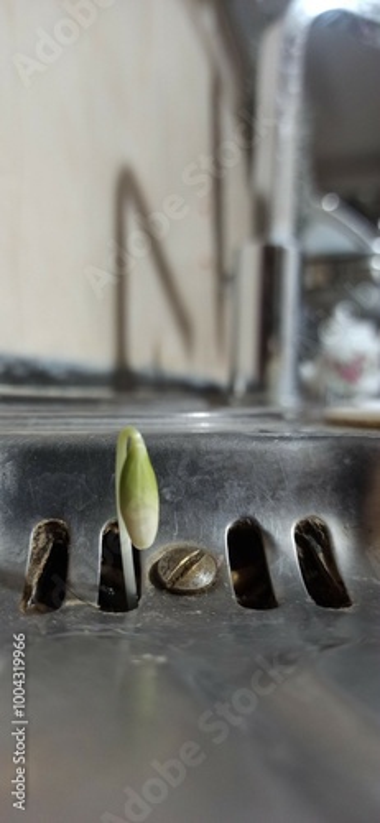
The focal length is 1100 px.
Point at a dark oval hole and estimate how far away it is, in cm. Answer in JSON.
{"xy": [319, 565], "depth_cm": 18.7}
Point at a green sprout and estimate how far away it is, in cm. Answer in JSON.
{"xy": [135, 501], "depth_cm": 16.3}
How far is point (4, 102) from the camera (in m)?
0.257
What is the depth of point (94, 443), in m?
0.187
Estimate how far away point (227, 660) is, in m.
0.150
